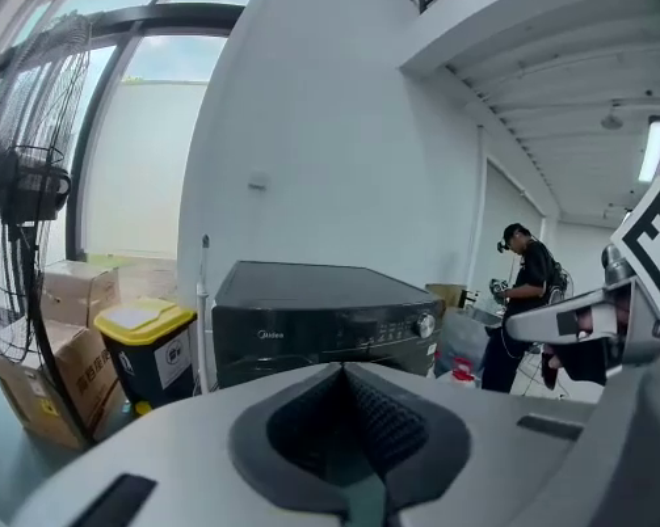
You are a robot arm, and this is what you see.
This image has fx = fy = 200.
1. What's the camera's distance to the surface at 486,206?
1.8 m.
2. What's the range from the camera to the machine at pixel 312,315?
0.4 m.
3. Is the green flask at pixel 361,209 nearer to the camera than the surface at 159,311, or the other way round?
Green flask not found.
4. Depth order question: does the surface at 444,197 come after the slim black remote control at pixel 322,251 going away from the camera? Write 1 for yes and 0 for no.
No slim black remote control in this image.
5. What is the true 3D distance from the surface at 379,140 to the surface at 501,274?
2.5 m.
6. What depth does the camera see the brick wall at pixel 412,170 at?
Brick wall not found.
